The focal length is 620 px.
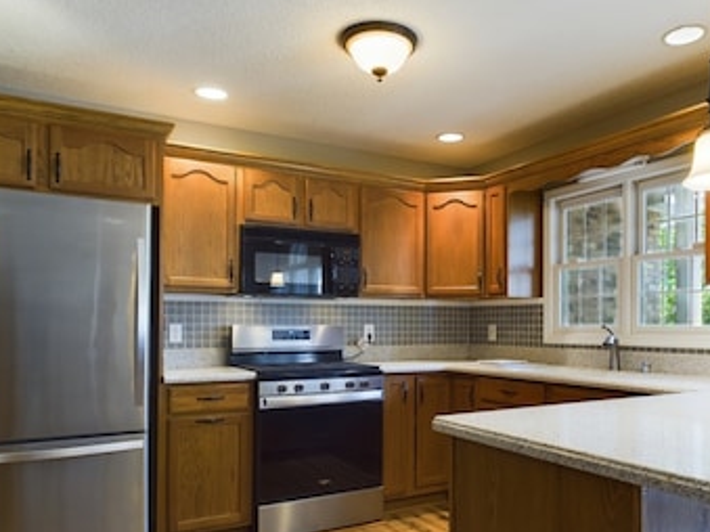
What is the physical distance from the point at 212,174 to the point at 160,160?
1.49 ft

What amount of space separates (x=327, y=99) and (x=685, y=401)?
2424mm

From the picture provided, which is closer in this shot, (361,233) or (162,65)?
(162,65)

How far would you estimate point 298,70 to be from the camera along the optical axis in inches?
125

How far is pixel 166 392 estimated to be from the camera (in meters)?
3.11

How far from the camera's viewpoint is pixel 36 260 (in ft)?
9.21

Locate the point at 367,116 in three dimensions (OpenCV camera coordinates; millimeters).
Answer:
(94, -860, 3803)

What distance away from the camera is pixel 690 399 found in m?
2.02

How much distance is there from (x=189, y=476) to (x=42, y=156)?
5.42 ft

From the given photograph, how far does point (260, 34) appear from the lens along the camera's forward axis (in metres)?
2.81

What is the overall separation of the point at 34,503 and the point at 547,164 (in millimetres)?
3160

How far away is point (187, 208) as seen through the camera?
360 cm

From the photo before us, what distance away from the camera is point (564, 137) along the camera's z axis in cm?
400

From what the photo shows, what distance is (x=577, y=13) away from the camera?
99.8 inches

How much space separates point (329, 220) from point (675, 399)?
2.45m

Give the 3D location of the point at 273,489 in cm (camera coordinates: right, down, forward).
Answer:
(-44, 122, 326)

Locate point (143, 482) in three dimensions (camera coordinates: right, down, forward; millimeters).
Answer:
(-992, 1038, 2913)

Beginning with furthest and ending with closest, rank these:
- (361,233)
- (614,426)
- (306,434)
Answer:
(361,233)
(306,434)
(614,426)

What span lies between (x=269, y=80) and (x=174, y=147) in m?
0.67

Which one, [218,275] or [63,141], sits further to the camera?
[218,275]

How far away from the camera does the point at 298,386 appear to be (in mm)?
3375

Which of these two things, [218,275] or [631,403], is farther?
[218,275]

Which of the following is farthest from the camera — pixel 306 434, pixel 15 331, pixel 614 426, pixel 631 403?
pixel 306 434
